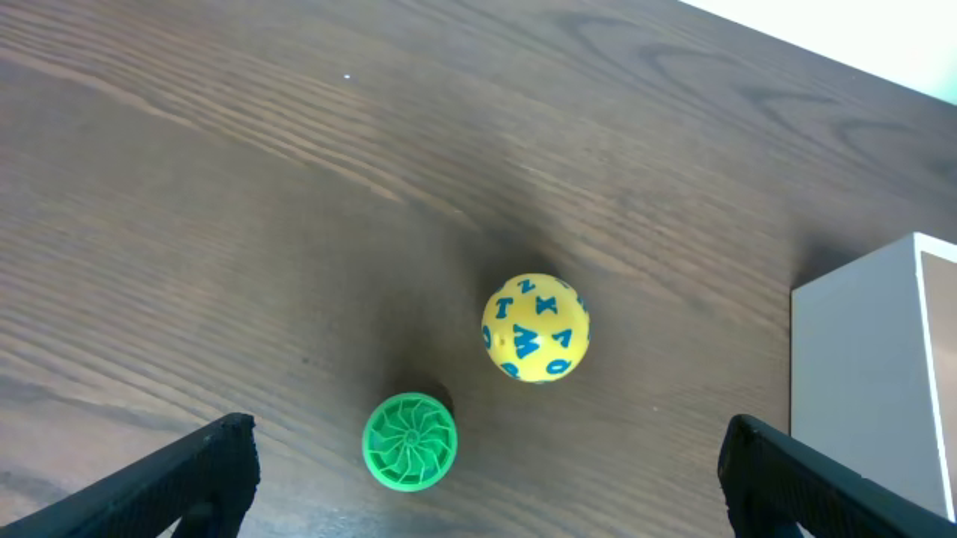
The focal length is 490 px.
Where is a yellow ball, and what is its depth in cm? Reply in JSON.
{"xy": [536, 320], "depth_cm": 26.4}
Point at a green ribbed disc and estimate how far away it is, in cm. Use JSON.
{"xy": [410, 438], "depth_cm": 26.3}
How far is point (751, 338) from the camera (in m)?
0.359
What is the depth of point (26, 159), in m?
0.316
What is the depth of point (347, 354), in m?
0.302
